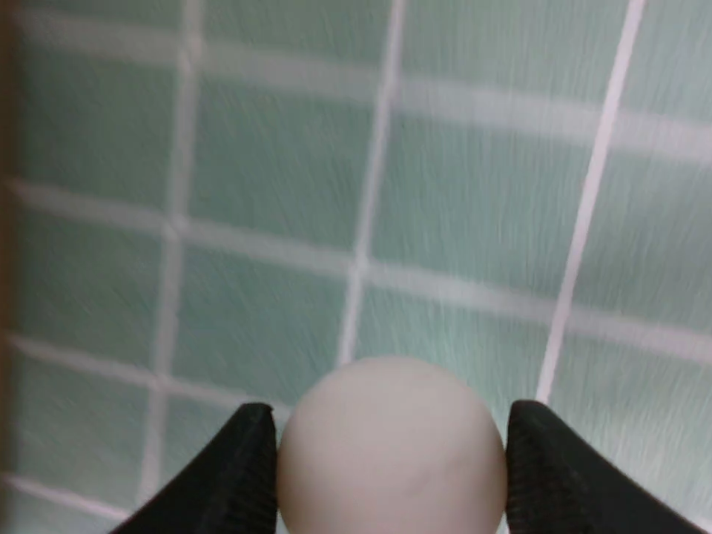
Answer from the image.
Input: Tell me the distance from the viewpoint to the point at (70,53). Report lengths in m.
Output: Roughly 0.152 m.
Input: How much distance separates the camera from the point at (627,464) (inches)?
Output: Somewhere near 5.5 in.
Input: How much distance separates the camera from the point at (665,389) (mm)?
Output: Around 134 mm.
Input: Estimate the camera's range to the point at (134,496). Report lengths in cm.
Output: About 17.0 cm.
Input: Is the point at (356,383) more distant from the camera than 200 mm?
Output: nope
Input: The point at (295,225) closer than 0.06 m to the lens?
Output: nope
